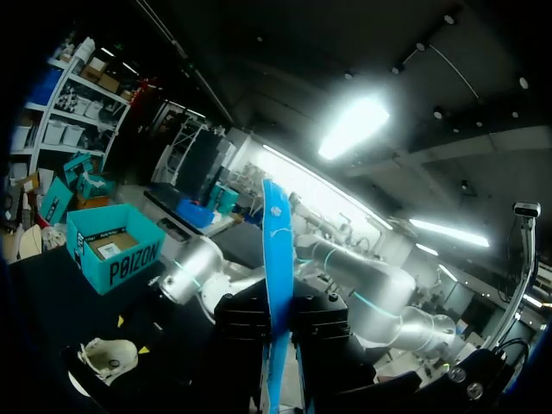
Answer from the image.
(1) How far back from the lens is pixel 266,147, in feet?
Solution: 19.4 ft
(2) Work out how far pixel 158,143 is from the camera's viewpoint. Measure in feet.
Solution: 11.4 ft
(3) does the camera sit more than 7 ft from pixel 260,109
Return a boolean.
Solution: true
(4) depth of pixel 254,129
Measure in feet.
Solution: 19.0 ft
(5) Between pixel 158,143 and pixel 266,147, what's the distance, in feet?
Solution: 11.7 ft
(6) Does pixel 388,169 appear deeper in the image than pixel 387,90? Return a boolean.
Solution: true
